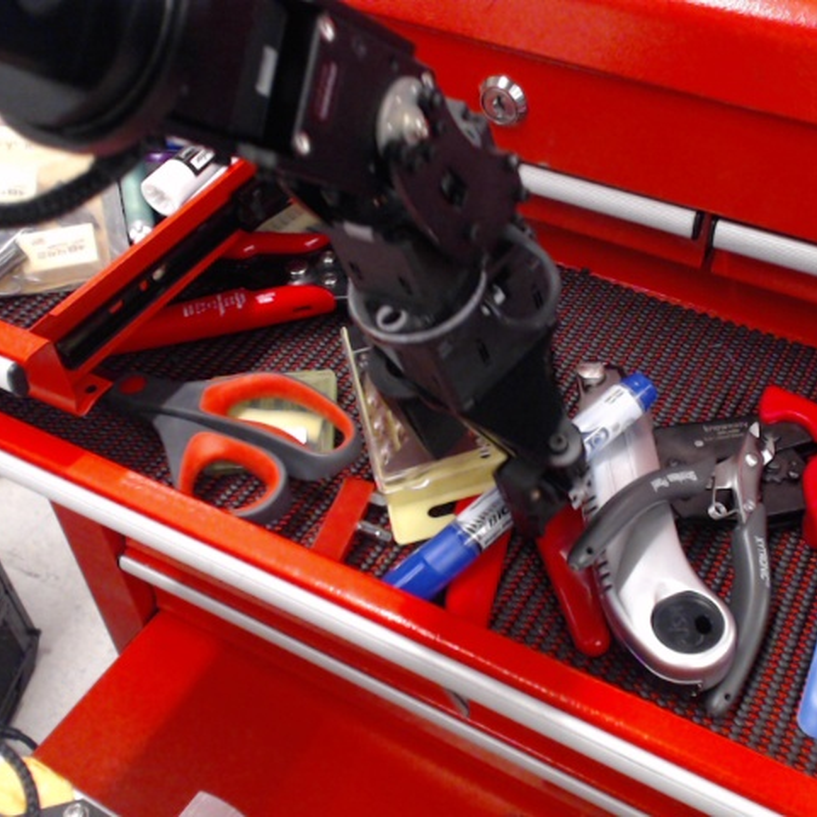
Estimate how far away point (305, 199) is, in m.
0.26
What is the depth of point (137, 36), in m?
0.15
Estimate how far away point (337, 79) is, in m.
0.20
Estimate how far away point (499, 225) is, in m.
0.27
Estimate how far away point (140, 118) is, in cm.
16.5
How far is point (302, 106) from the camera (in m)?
0.20
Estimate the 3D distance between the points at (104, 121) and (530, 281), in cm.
15.9
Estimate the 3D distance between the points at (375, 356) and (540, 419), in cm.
7.2
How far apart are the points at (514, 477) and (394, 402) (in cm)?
6.5
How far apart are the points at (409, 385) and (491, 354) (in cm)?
6.2
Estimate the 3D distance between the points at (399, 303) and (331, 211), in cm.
3.2
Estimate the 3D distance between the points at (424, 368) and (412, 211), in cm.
7.6
